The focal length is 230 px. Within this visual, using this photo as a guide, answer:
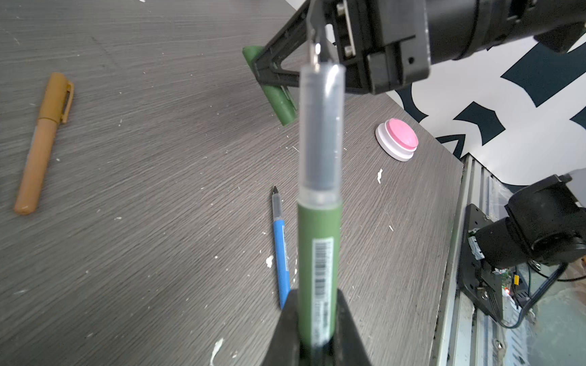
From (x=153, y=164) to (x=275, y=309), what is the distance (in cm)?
17.6

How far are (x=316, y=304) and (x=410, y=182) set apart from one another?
392 millimetres

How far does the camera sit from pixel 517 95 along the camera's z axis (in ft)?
1.489

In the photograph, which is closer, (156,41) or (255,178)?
(255,178)

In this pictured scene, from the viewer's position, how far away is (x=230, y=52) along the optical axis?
1.277ft

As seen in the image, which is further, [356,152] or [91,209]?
[356,152]

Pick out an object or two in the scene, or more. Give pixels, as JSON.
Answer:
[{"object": "green pen", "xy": [319, 226]}]

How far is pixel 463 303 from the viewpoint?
11.50 inches

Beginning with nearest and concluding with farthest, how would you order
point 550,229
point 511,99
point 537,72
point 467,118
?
point 550,229 → point 537,72 → point 511,99 → point 467,118

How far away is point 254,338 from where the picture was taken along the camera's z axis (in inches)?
7.59

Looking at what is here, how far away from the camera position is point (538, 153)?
475 mm

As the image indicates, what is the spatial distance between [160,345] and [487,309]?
37.8 cm

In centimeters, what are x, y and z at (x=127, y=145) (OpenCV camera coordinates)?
(-16.1, -3.5, 23.8)

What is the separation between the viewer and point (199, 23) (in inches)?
15.69

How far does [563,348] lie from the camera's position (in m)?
0.312

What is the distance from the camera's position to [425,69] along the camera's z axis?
10.6 centimetres

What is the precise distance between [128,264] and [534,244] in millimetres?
453

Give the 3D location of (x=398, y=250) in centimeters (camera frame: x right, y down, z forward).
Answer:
(14.5, 8.6, 29.9)
